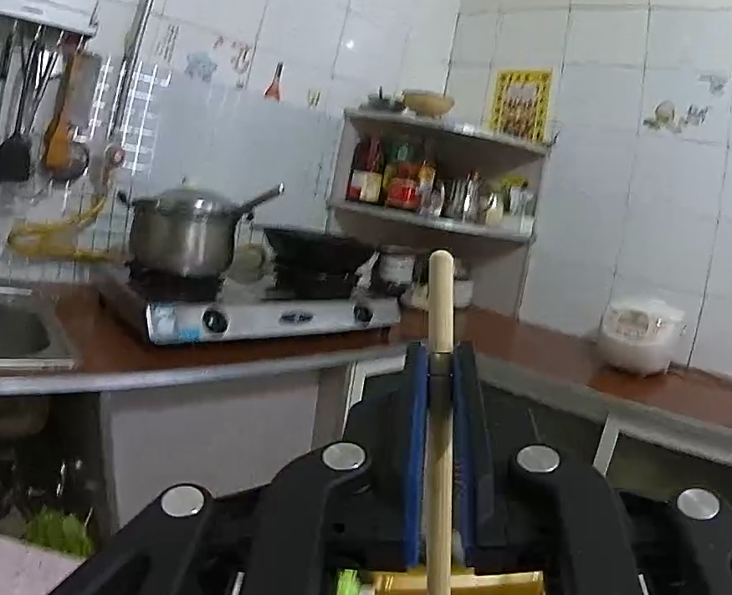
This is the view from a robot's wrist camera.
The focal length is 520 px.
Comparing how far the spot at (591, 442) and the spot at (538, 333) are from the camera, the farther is the spot at (538, 333).
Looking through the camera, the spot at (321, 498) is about 0.07 metres away.
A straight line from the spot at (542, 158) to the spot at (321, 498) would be 1.92 metres long.
